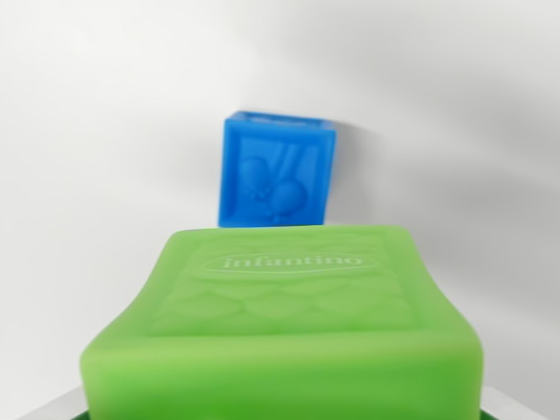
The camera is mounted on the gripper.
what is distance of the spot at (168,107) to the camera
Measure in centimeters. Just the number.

28.9

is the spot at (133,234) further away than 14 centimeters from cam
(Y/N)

Y

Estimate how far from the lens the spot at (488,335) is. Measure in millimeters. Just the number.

318

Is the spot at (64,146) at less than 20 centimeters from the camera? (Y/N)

N

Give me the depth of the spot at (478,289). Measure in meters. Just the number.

0.310

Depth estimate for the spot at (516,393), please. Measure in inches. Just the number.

12.9

